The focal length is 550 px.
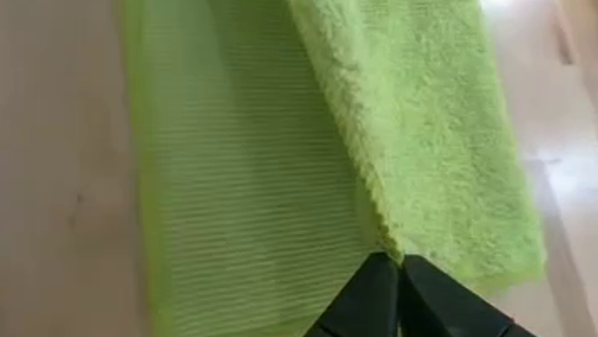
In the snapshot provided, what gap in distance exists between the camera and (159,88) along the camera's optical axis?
16.8cm

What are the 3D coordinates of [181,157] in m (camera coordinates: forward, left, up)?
(0.165, 0.034, 0.003)

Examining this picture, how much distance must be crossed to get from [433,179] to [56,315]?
0.13m

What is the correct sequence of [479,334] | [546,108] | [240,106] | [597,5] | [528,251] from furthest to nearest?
[597,5]
[546,108]
[528,251]
[240,106]
[479,334]

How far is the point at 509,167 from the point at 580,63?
9.2 centimetres

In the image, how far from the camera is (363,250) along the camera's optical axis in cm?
17.5

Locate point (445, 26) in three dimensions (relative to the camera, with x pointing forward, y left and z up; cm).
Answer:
(22.0, -6.0, 5.8)

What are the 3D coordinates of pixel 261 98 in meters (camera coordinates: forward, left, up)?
(0.180, 0.011, 0.022)

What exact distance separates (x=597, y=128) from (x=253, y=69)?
0.574 ft

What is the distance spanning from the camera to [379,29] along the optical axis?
207 mm

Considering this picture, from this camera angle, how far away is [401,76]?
205 mm

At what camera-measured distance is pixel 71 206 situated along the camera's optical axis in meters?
0.15

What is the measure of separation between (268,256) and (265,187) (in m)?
0.02

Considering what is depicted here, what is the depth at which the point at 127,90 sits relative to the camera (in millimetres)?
165

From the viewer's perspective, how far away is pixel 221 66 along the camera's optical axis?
0.584 feet

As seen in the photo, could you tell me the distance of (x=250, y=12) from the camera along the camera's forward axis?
0.19 m

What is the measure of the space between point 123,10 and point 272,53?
4.6 cm

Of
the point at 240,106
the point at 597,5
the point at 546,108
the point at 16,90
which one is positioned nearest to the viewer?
the point at 16,90

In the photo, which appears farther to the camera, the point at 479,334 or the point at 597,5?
the point at 597,5

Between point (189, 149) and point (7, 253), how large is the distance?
5.4cm

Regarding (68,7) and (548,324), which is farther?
(548,324)

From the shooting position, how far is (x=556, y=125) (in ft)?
0.79
